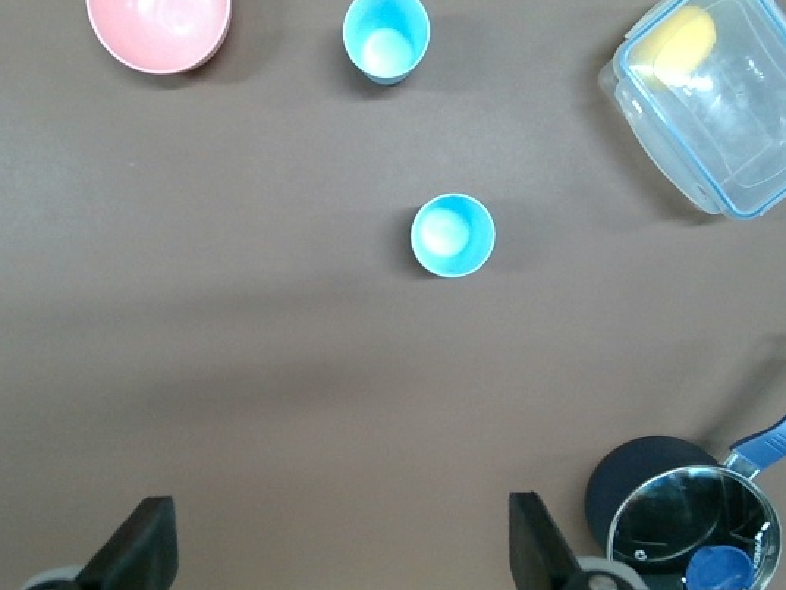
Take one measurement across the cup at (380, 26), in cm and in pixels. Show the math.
Physical size: about 8.4 cm
Endpoints: (354, 0), (417, 62)
Size in the image = sqrt((417 - 354)^2 + (62 - 0)^2) = 88 px
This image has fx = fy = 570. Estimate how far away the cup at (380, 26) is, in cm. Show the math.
Depth = focal length * physical size / size in the image = 570 * 8.4 / 88 = 54.4 cm
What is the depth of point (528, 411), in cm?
63.2
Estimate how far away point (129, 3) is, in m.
0.55
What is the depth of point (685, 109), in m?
0.52
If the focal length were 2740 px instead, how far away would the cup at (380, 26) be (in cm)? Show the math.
Depth = focal length * physical size / size in the image = 2740 * 8.4 / 88 = 261.5 cm
